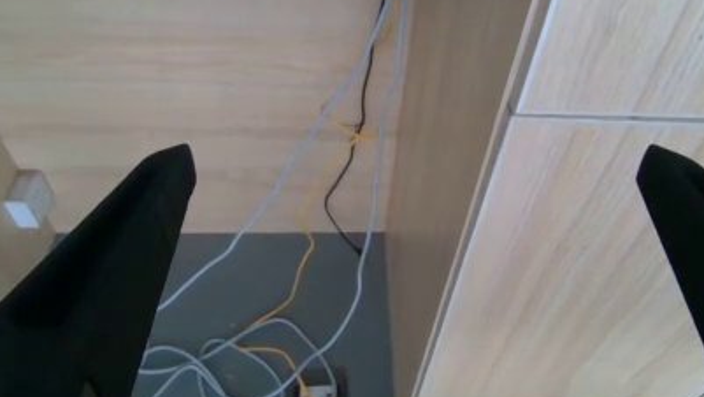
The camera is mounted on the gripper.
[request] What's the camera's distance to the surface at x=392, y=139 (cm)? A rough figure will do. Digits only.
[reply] 111
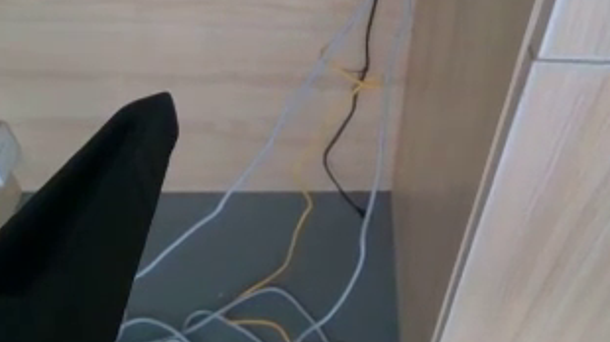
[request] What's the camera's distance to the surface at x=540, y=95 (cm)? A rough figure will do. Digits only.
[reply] 47
